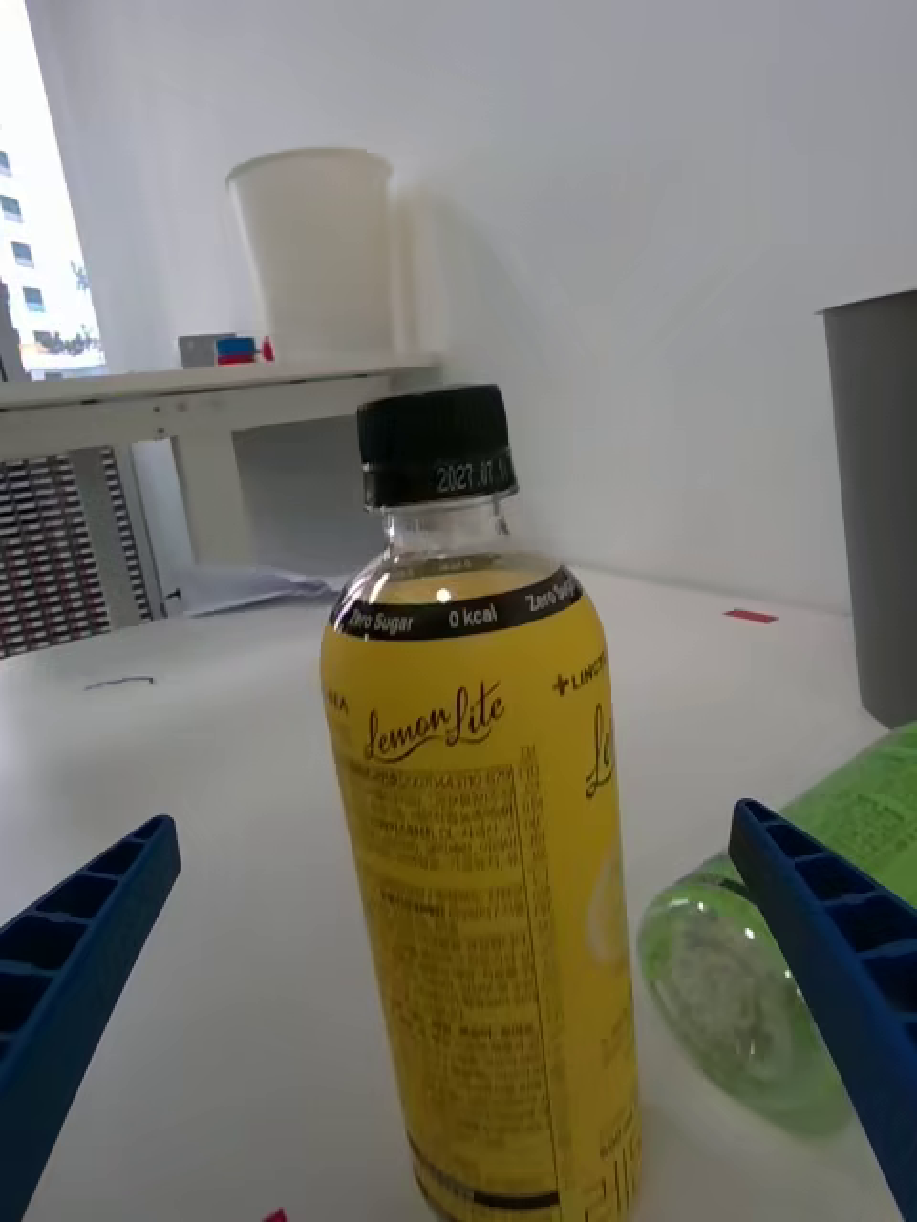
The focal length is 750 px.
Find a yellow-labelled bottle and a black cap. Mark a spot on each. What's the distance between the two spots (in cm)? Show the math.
Yellow-labelled bottle: pixel (469, 715), depth ≈ 13.7 cm
Black cap: pixel (447, 443), depth ≈ 13.9 cm
Gap across the image ≈ 5.0 cm
Depth gap = 13.9 − 13.7 = 0.2 cm
Straight-line distance = √(gap across the image² + depth gap²) = √(5.0² + 0.2²) = 5.0 cm
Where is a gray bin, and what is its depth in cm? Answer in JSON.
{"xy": [874, 358], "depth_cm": 35.0}
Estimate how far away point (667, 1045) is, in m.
0.237
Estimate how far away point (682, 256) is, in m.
0.648
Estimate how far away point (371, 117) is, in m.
0.965
